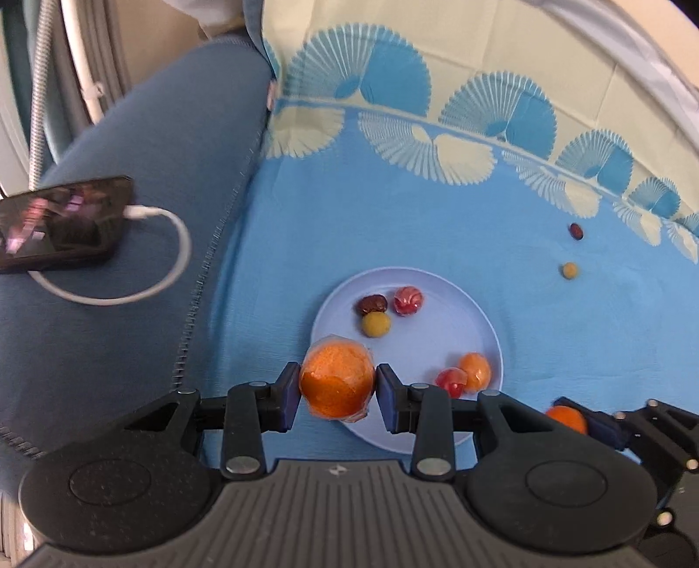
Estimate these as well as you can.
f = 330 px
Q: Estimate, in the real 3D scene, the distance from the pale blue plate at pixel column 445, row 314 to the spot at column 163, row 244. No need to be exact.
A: 29 cm
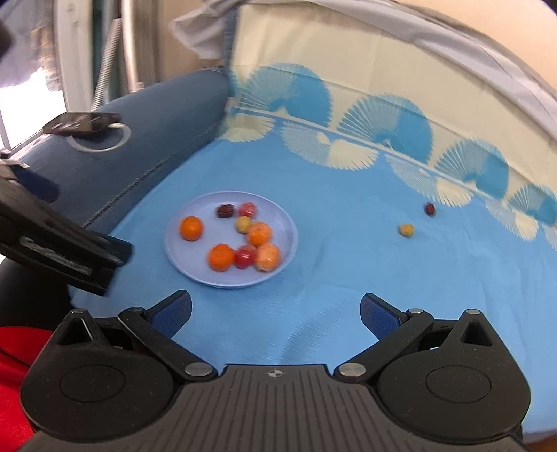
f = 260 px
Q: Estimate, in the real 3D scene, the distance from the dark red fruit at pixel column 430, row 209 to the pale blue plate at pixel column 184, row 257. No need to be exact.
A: 50 cm
